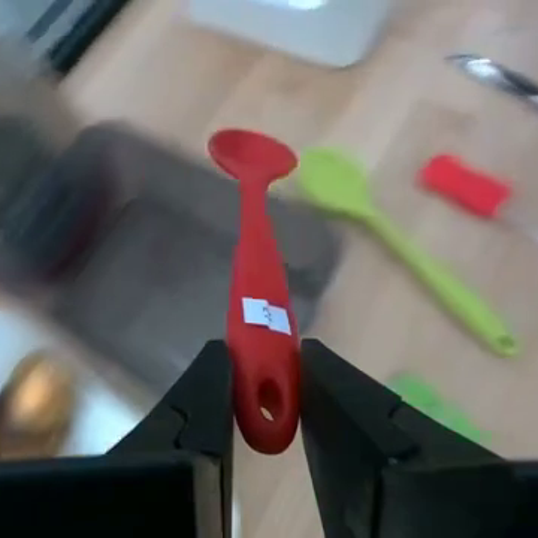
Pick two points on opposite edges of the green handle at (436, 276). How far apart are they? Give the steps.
Physical size ≈ 12.8 cm
Opposite edges: (373, 214), (515, 355)
Size in pixels = √((515 − 373)² + (355 − 214)²) = 200 px
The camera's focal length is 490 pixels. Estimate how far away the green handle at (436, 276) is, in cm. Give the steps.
Distance from the camera = focal length × physical size ÷ size in pixels = 490 × 12.8 ÷ 200 = 31.4 cm
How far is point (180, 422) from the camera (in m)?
0.07
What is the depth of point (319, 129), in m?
0.39
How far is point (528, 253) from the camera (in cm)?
32.5
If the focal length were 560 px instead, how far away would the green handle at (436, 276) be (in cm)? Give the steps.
Distance from the camera = focal length × physical size ÷ size in pixels = 560 × 12.8 ÷ 200 = 35.8 cm
